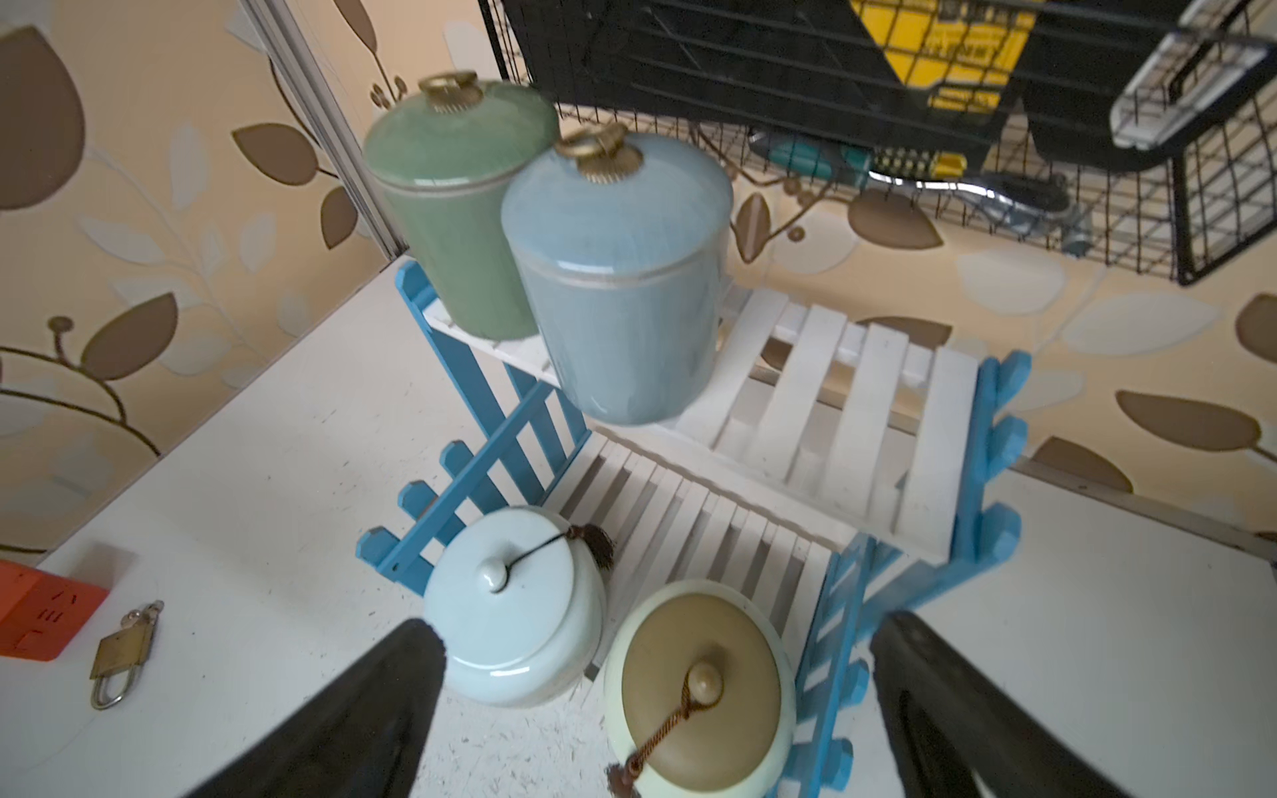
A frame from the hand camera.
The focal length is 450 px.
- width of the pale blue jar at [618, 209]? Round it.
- That'd be about 7 centimeters.
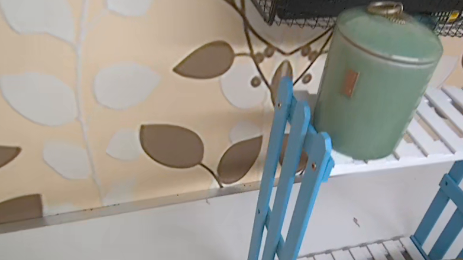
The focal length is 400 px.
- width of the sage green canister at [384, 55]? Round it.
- That'd be about 7 centimeters.
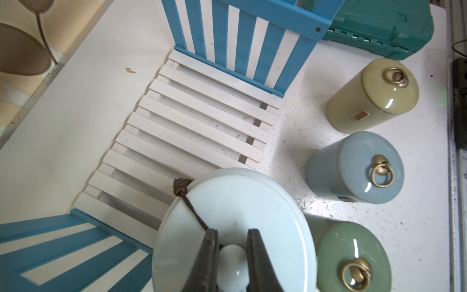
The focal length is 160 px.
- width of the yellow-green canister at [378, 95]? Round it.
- That'd be about 7 centimeters.
